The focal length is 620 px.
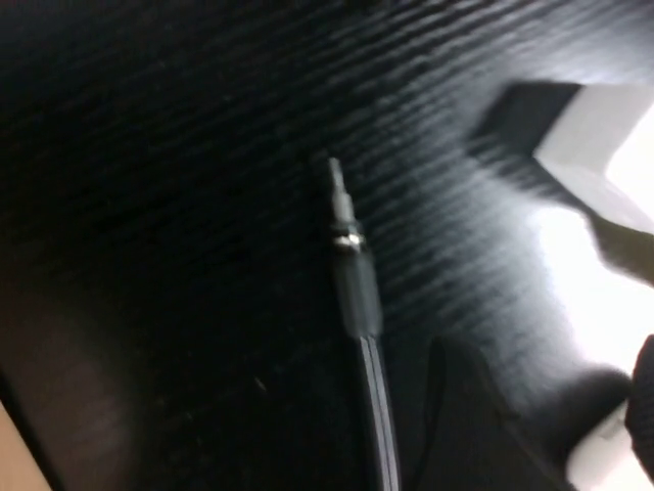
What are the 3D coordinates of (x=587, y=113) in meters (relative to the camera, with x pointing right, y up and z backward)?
(0.074, 0.041, -0.177)

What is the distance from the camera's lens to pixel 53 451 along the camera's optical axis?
18.0 cm

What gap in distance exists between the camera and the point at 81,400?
17.9 centimetres

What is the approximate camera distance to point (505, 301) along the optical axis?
7.81 inches

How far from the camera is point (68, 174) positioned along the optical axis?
6.47 inches

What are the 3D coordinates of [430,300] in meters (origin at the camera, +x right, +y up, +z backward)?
(0.033, -0.013, -0.192)

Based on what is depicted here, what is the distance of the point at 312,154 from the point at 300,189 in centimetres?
1.0

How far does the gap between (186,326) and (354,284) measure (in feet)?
0.165

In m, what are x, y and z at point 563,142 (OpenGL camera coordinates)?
(0.069, 0.034, -0.180)

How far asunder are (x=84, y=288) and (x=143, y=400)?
0.037 meters

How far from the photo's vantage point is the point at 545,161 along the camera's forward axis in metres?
0.185

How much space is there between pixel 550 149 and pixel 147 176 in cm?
11.6

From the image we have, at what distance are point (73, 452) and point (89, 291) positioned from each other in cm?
4.9

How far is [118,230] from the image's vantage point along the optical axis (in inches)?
6.70

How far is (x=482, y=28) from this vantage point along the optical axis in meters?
0.178

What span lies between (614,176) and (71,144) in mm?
141

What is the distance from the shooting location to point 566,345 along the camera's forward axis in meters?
0.206

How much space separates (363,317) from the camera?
0.179 m
